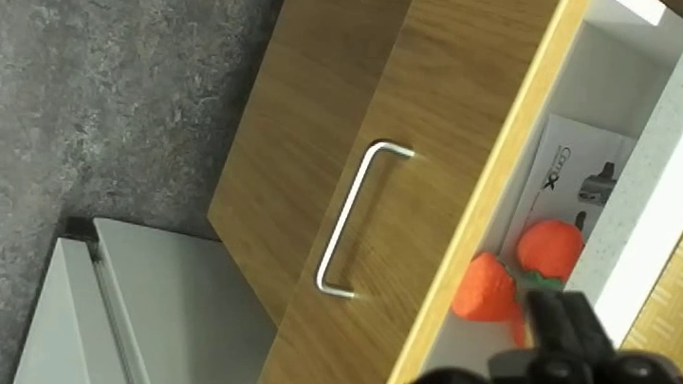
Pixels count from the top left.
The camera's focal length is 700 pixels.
For this image, determine the depth of the spot at pixel column 259, row 289.
0.890 m
how far away is the spot at pixel column 362, row 342 from the camera in this shot
0.440 m
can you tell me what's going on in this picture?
a tilted close-up from a gripper shows an open wooden drawer with a couple of orange-red objects and a printed white item inside, above a mottled grey floor.
From the camera, how far is the spot at pixel column 574, row 167?
0.566 m
What's the camera depth reading for the spot at pixel column 645, row 253?
0.405 m
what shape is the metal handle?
it's a long, straight bar with bent ends, like a squared-off u.
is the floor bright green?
no, it's grey
